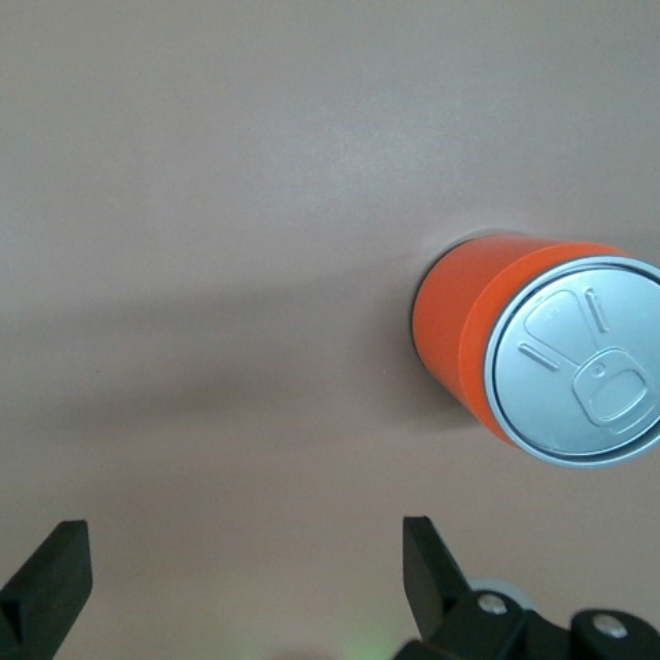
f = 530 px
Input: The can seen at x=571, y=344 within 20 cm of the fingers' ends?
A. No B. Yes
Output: A
